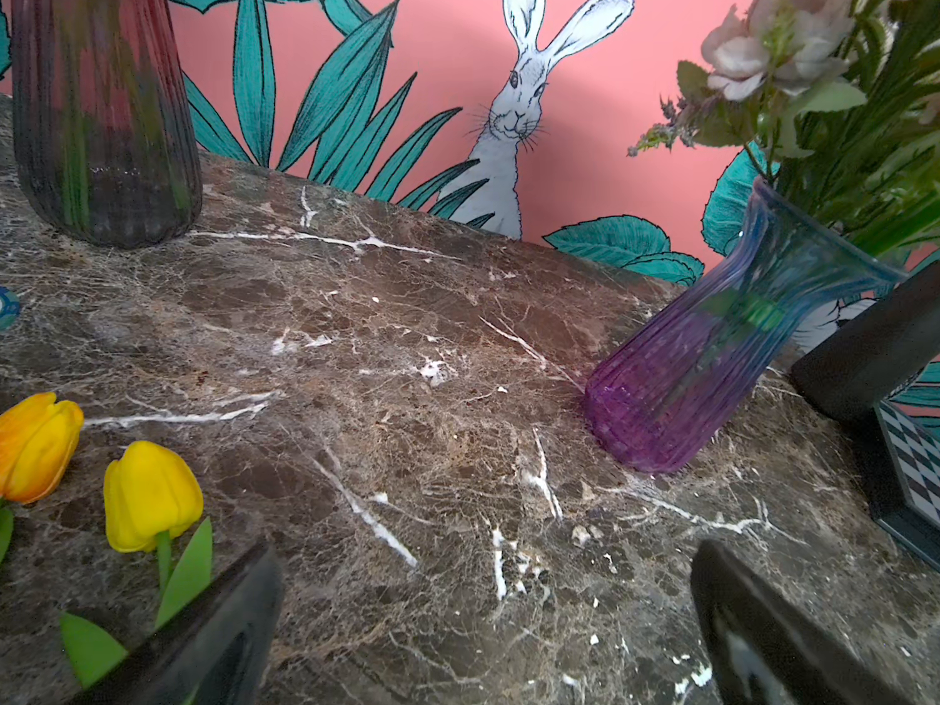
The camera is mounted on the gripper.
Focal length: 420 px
Cutting the print down the middle and keeping only the right piece, would you still have most of the purple vase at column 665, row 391? Answer in JSON.
Answer: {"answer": "yes"}
If I tell the robot to shift its gripper leftward in the camera frame, will that help it reach the purple vase? Answer in JSON.
Answer: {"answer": "no"}
